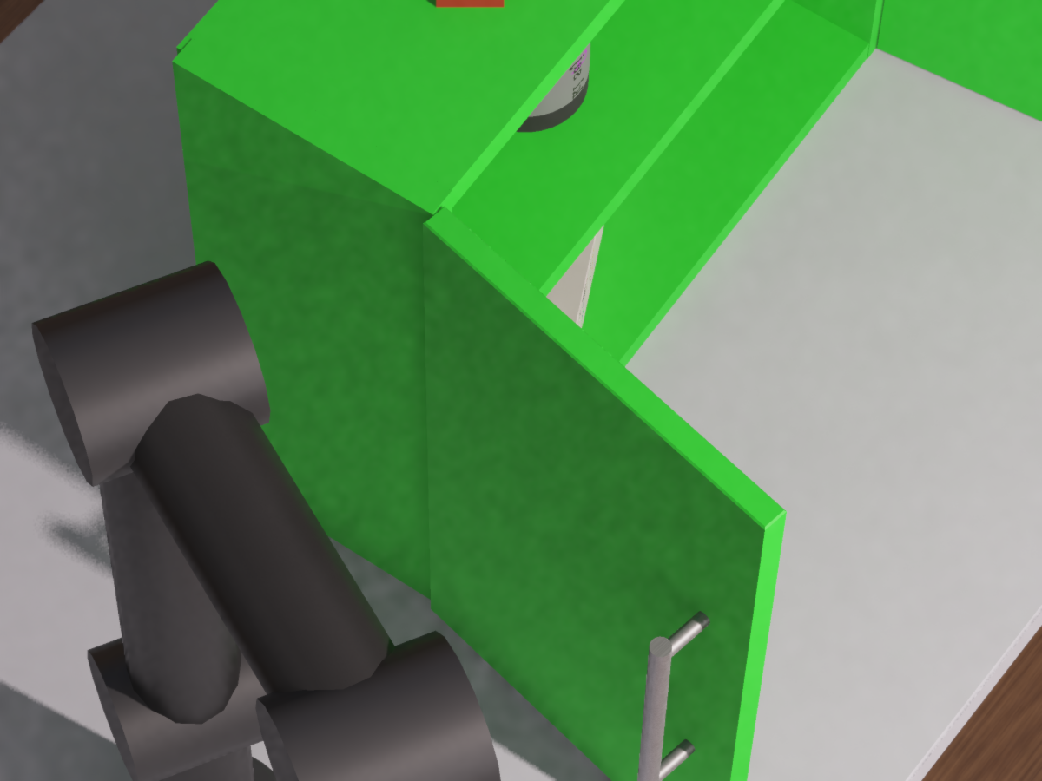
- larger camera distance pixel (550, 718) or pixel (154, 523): pixel (550, 718)
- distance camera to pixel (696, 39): 2.1 metres
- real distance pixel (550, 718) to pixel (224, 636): 0.3 metres
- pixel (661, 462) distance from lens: 1.8 metres
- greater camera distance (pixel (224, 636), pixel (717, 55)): pixel (717, 55)
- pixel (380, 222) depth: 1.8 metres
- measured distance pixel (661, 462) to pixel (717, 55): 0.4 metres
